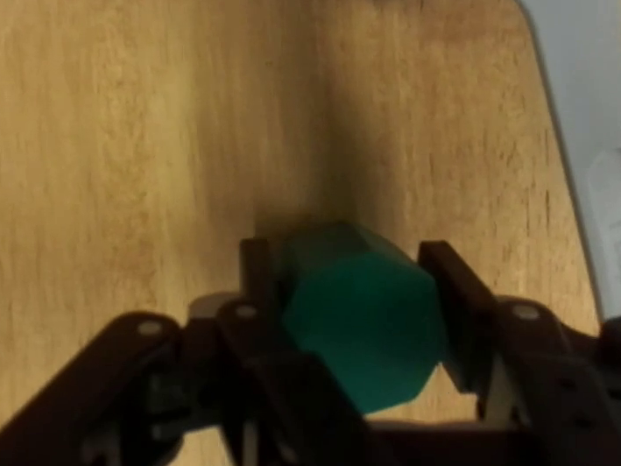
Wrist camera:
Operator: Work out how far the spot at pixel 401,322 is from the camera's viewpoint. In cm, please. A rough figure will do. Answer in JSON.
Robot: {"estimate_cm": 15}
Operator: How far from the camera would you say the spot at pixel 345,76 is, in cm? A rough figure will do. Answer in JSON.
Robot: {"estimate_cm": 18}
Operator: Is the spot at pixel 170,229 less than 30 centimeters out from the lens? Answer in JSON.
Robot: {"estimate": true}
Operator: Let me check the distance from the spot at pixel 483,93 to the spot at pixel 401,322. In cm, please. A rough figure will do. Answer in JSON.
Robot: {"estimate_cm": 8}
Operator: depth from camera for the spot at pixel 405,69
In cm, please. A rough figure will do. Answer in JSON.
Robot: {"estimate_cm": 18}
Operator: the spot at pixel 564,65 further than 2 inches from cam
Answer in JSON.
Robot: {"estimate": true}
